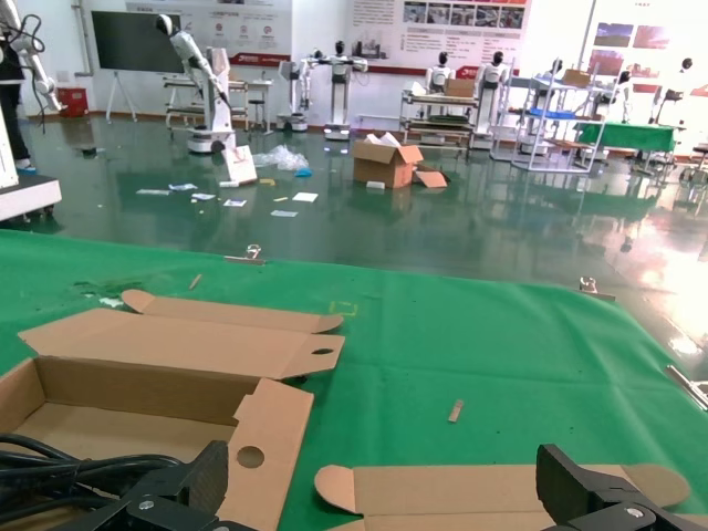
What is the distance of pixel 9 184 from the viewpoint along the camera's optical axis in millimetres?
2457

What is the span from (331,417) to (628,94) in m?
5.723

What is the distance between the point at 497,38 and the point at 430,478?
5.840 meters

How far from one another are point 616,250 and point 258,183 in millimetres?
2921

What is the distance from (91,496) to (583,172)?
17.987 ft

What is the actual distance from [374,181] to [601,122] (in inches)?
101.04

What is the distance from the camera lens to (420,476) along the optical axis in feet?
1.205

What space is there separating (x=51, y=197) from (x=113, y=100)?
3.671 m

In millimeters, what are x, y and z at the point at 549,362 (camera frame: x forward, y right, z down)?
(536, 240, 117)

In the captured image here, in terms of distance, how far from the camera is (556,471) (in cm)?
13.4

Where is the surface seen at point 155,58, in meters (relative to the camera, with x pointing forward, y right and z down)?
(5.237, -2.452, -2.568)

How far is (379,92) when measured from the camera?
5.502 meters

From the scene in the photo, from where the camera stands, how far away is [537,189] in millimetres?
4234

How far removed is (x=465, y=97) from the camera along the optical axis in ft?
16.700

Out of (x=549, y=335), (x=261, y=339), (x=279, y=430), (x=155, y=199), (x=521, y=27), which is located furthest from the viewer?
(x=521, y=27)

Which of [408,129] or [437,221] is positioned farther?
[408,129]

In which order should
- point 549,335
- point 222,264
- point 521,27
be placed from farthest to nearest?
1. point 521,27
2. point 222,264
3. point 549,335

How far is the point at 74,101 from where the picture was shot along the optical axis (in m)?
5.477

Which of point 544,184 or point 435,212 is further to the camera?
point 544,184

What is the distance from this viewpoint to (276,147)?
4.768m

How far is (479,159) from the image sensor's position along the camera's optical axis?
204.32 inches

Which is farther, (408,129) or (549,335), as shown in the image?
(408,129)

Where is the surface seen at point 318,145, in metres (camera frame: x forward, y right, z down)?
(5.320, -0.470, -1.508)
